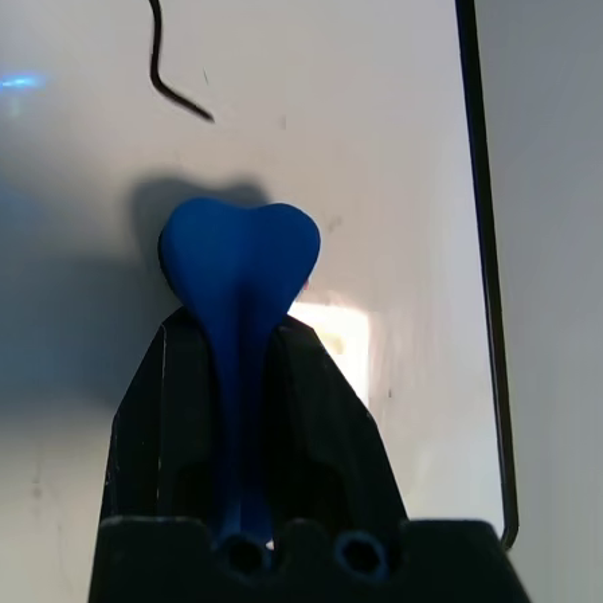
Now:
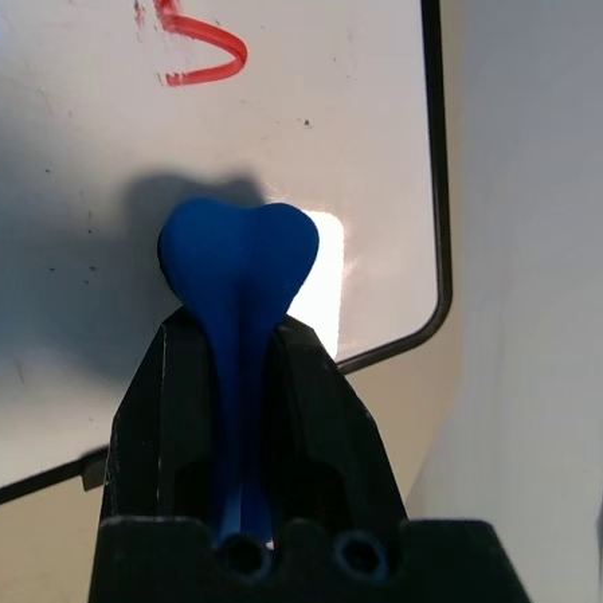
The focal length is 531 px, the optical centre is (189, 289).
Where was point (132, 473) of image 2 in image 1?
on the gripper
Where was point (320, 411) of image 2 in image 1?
on the gripper
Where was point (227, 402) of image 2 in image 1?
on the gripper
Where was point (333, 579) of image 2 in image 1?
on the gripper
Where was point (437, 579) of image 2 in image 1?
on the gripper
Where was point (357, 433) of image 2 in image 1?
on the gripper
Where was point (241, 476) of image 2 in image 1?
on the gripper
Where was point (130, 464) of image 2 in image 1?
on the gripper
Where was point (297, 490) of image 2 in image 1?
on the gripper
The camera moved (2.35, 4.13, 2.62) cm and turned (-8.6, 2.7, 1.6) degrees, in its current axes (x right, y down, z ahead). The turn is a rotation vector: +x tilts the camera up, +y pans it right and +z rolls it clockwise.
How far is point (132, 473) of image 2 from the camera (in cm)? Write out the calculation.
Same point in image 1: it moves with the camera, so can't triangulate
Depth by eye ~ 7.7 cm
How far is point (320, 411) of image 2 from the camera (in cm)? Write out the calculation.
Same point in image 1: it moves with the camera, so can't triangulate
Depth by eye ~ 8.7 cm
